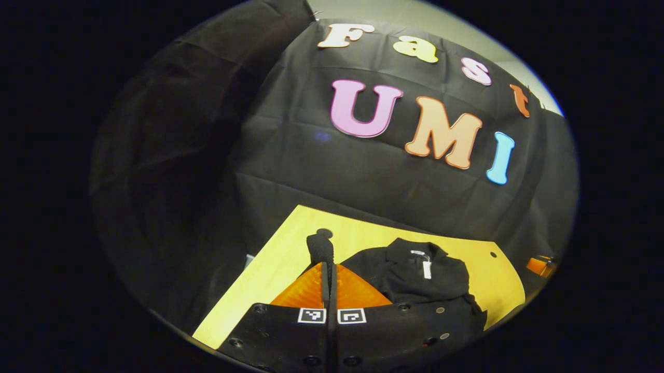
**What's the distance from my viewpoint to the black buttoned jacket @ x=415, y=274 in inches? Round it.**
~13 in

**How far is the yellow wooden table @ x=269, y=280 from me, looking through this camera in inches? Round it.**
~11 in

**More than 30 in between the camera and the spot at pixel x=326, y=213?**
no

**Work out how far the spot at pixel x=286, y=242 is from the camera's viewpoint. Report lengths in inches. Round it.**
~16 in

